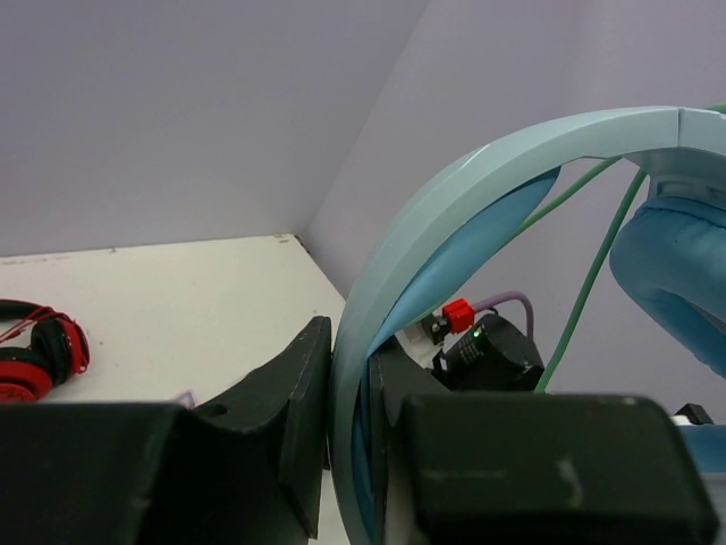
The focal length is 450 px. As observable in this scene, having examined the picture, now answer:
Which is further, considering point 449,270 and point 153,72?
point 153,72

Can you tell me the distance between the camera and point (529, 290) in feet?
2.76

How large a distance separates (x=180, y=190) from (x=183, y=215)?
2.47 inches

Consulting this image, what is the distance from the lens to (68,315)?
68.9 centimetres

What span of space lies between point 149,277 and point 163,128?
0.27 m

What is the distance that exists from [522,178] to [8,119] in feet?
2.38

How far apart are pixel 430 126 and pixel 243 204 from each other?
17.23 inches

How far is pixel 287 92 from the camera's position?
0.83 meters

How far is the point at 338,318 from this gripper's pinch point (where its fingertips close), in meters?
0.87

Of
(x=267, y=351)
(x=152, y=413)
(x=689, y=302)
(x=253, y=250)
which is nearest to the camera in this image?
(x=152, y=413)

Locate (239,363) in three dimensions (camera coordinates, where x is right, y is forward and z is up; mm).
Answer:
(-225, 789, -152)

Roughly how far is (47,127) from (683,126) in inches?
29.69

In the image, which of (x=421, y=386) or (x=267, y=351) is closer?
(x=421, y=386)

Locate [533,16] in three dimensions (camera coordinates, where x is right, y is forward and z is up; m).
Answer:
(0.296, 0.775, 0.463)

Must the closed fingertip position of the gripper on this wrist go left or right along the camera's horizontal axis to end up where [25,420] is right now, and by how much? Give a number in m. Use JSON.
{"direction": "left", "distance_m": 0.020}

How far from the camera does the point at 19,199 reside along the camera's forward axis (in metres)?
0.66

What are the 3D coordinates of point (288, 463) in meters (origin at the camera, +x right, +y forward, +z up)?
(-0.012, 0.071, -0.030)

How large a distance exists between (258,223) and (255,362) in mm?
379

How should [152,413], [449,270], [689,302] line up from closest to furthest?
[152,413], [449,270], [689,302]

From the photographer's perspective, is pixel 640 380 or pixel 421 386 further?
pixel 640 380

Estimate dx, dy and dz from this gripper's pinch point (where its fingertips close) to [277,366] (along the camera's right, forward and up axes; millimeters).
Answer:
(-14, -50, -3)

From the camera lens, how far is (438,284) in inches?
4.40

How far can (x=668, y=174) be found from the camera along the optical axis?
0.13 meters

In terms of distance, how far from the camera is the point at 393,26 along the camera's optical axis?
34.76 inches

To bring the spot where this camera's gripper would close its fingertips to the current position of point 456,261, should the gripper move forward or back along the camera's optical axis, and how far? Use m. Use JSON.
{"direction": "back", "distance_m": 0.039}

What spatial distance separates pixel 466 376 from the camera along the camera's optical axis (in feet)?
1.18

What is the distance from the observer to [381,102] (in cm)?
100.1
